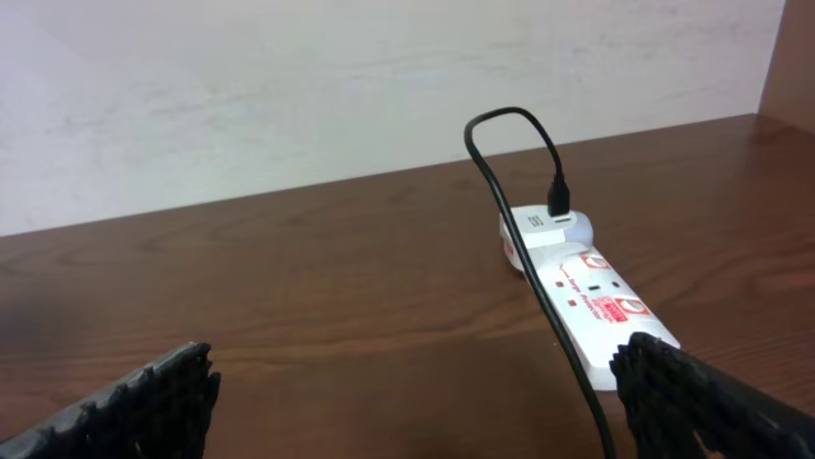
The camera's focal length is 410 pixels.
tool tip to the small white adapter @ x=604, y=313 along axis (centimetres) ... 16.7
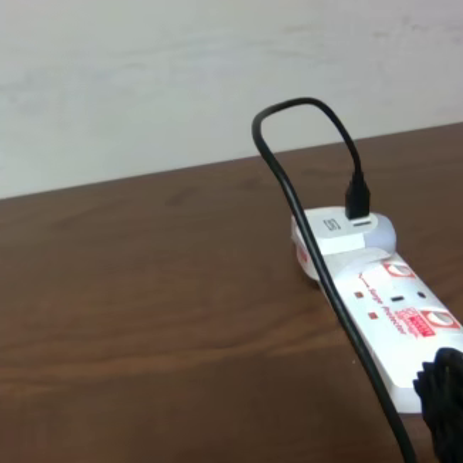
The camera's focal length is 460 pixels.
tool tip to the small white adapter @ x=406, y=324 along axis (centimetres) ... 17.0
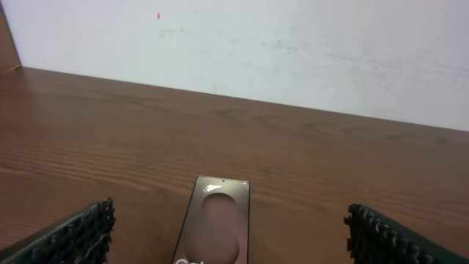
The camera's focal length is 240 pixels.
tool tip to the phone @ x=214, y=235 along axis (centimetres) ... 11.5
